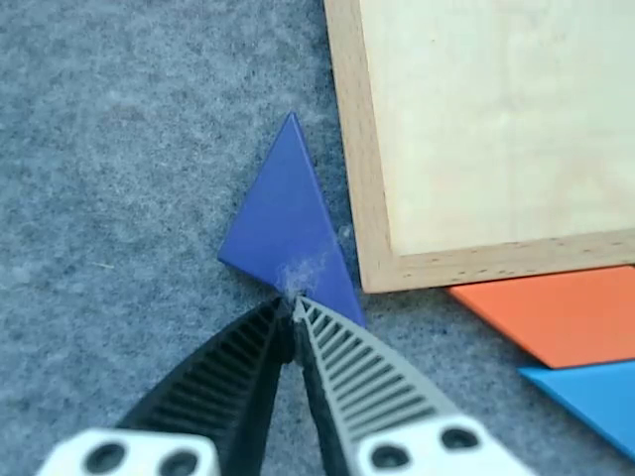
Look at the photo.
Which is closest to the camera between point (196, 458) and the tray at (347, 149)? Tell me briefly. Point (196, 458), I think.
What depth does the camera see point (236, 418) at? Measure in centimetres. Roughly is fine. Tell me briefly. 8 cm.
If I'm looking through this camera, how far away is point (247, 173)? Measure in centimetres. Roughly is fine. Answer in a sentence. It's roughly 13 cm from the lens.
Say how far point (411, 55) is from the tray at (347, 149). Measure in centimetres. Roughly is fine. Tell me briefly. About 3 cm apart.
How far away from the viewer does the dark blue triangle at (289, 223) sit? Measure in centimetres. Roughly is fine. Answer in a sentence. The depth is 12 cm.
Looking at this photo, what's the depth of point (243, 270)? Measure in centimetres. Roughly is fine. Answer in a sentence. Point (243, 270) sits about 12 cm away.
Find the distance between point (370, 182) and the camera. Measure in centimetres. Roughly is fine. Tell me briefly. Looks like 12 cm.
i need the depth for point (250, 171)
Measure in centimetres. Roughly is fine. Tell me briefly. Looks like 13 cm.
